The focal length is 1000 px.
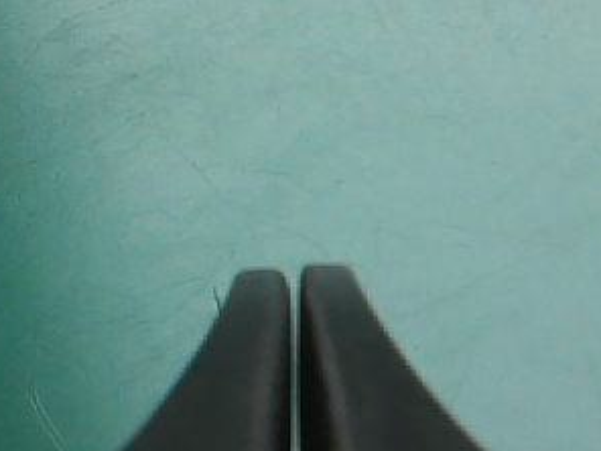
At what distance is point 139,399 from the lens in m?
0.27

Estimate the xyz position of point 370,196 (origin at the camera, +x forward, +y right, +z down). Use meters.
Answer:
(0.303, 0.021, -0.009)

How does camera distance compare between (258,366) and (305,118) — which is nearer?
(258,366)

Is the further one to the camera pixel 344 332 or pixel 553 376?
pixel 553 376

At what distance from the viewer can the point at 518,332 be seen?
28.1 cm

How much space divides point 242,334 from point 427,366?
181 millimetres

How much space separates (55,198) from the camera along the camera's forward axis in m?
0.30

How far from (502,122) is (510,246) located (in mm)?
45

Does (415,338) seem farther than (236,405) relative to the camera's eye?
Yes

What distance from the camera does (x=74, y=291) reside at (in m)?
0.29

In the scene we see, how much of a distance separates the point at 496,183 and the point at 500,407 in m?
0.07

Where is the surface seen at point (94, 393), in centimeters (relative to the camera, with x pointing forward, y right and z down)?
(27.1, -5.4, 4.3)

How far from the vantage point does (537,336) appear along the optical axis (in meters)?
0.28

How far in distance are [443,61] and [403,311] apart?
9.3 centimetres

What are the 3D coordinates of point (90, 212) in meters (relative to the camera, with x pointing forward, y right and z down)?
(0.300, -0.062, -0.004)

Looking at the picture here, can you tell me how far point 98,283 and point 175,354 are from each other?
31 millimetres

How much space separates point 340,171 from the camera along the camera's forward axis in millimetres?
308

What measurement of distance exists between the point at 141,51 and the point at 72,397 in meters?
0.12

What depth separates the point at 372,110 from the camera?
0.32 meters

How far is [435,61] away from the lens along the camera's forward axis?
0.33 meters

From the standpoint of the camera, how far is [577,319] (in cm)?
28.3
